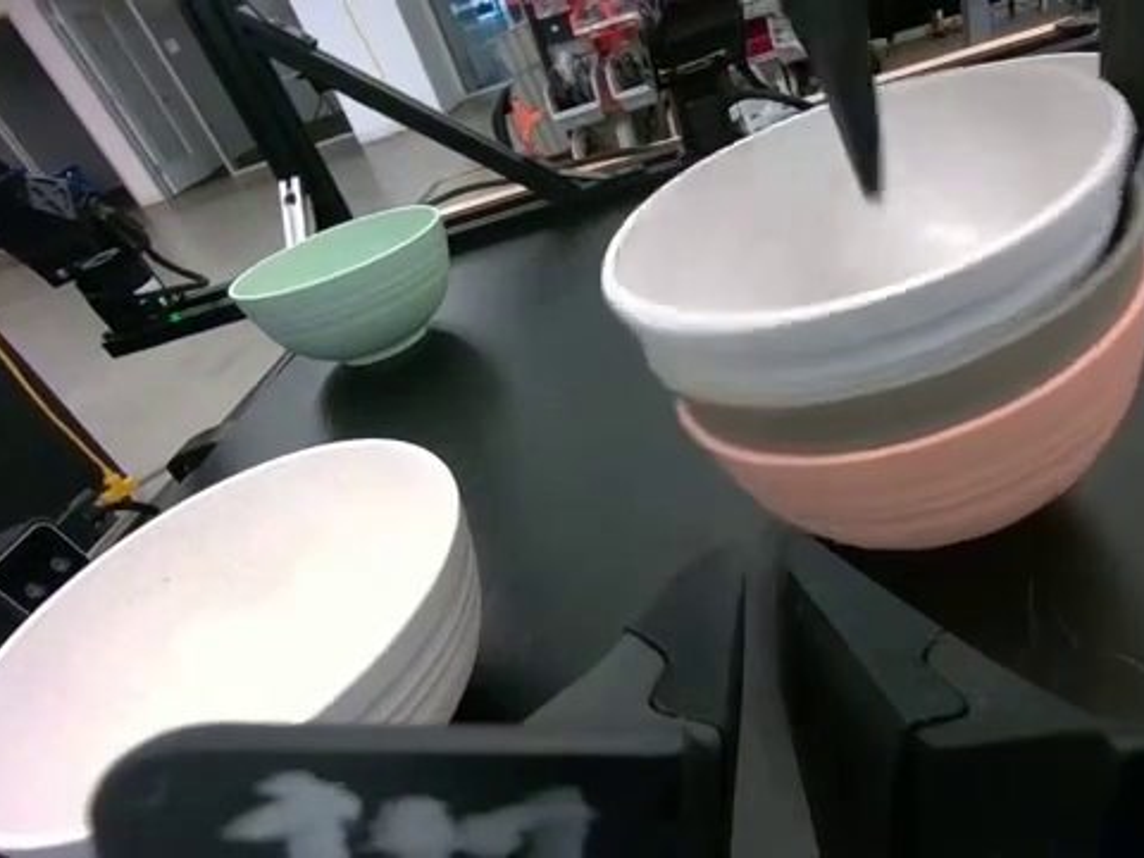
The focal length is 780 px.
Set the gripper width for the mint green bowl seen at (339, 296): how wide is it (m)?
0.128 m
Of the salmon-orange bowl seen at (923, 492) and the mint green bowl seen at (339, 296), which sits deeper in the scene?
the mint green bowl
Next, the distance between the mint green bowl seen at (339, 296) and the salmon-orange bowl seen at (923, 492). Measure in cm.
40.7 cm
